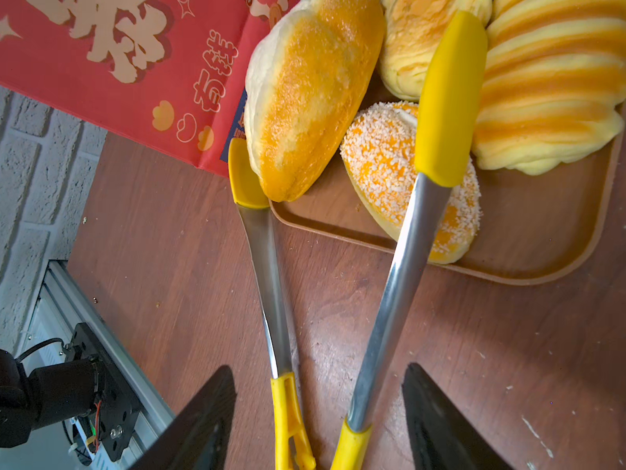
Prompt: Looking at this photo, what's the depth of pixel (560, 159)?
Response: I'd estimate 0.127 m.

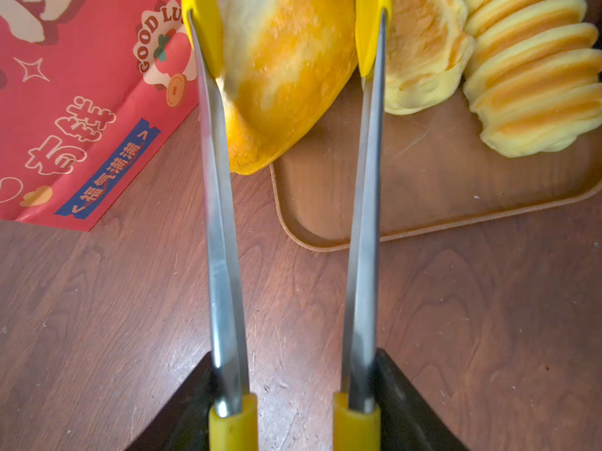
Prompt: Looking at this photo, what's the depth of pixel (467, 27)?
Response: I'd estimate 0.165 m.

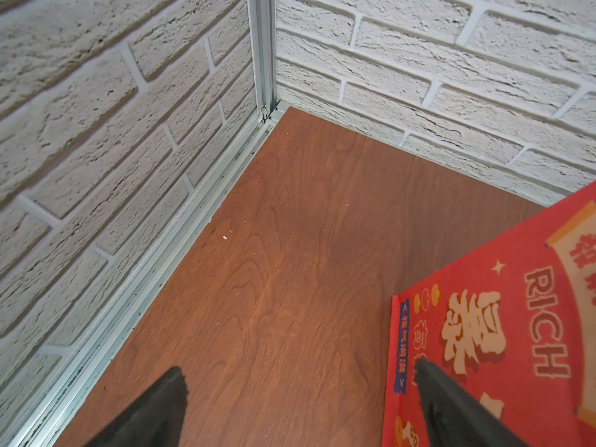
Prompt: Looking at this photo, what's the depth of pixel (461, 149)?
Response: I'd estimate 0.460 m.

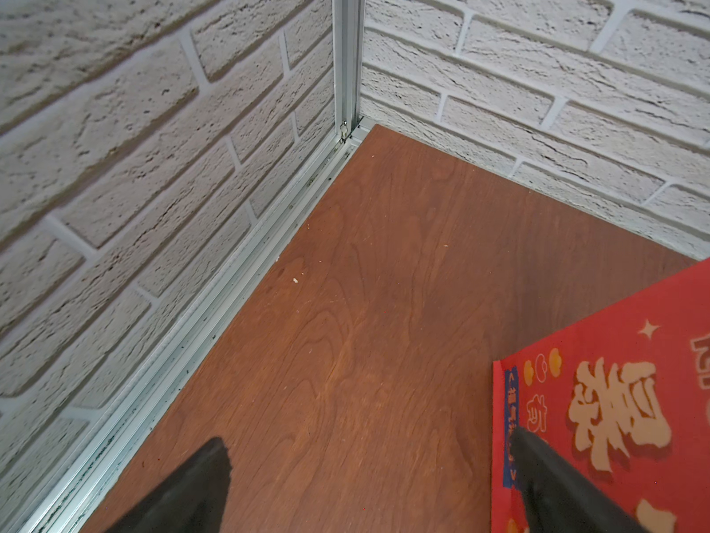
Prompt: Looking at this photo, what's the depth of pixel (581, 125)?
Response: I'd estimate 0.379 m.

